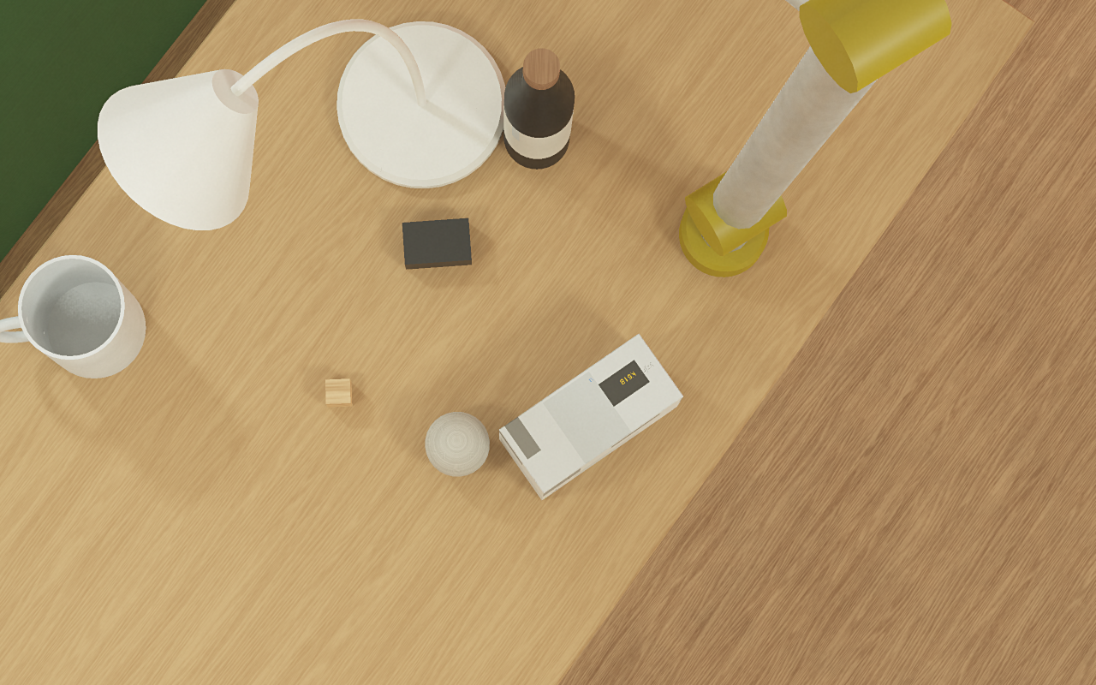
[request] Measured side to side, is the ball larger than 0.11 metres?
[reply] No.
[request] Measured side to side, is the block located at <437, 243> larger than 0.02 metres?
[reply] Yes.
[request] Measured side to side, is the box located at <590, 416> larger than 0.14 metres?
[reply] No.
